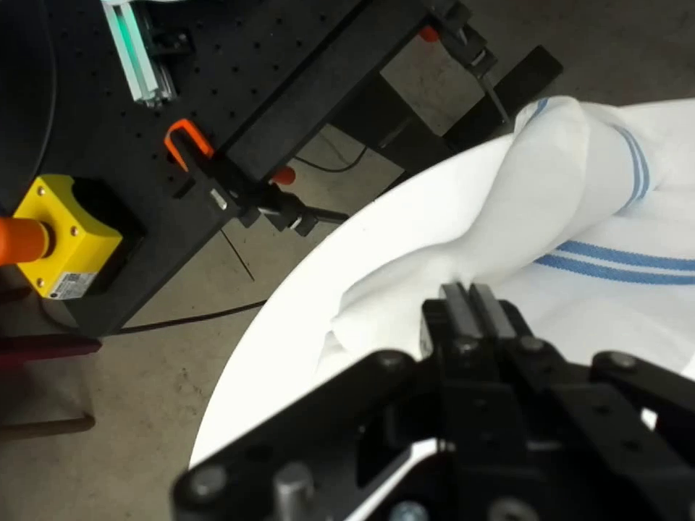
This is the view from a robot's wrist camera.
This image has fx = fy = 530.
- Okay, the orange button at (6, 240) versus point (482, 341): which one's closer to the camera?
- Point (482, 341).
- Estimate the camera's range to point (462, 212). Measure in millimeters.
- 463 mm.
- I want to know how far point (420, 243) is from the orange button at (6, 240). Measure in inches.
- 13.1 in.
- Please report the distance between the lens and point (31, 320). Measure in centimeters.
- 168.6 cm.
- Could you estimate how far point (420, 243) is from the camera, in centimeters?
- 47.9 cm.
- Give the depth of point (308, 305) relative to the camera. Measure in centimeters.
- 52.2 cm.
